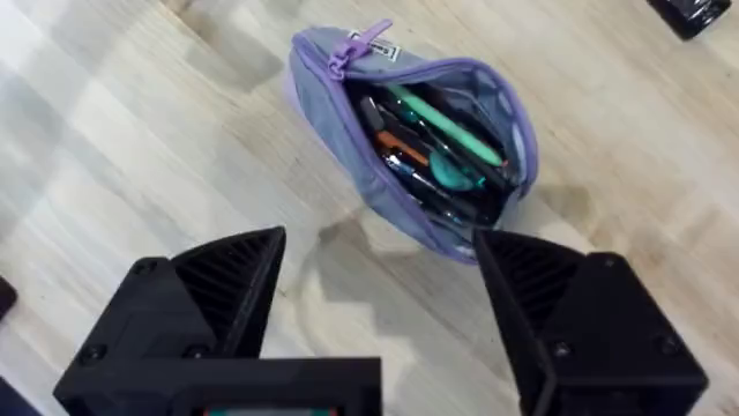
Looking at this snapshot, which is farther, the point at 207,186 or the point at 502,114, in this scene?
the point at 207,186

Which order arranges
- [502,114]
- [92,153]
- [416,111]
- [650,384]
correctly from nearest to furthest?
[650,384], [502,114], [416,111], [92,153]

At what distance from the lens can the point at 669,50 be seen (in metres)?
0.348

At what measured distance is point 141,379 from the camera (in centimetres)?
9.8

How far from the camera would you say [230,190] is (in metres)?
0.374

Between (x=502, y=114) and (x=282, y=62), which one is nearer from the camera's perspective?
(x=502, y=114)

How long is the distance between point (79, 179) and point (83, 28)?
0.136 m

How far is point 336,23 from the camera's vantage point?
1.196ft

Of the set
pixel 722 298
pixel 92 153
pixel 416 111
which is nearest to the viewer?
pixel 416 111

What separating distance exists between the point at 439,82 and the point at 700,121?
0.227m

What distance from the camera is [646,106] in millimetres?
350

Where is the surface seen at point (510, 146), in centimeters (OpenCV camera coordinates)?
(9.1, -3.7, 28.2)

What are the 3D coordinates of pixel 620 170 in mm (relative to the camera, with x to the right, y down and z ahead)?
(206, -27, 353)

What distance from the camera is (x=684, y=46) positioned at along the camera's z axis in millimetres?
347

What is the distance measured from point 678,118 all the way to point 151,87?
45.2cm

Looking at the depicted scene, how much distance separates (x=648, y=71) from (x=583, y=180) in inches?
4.11

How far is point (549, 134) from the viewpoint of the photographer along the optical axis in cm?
35.6

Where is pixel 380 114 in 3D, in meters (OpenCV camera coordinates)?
(0.005, -0.068, 0.330)

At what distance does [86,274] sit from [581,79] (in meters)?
0.469

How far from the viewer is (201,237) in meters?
0.377

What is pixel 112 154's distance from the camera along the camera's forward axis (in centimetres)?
38.0

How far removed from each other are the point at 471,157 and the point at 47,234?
0.384 metres
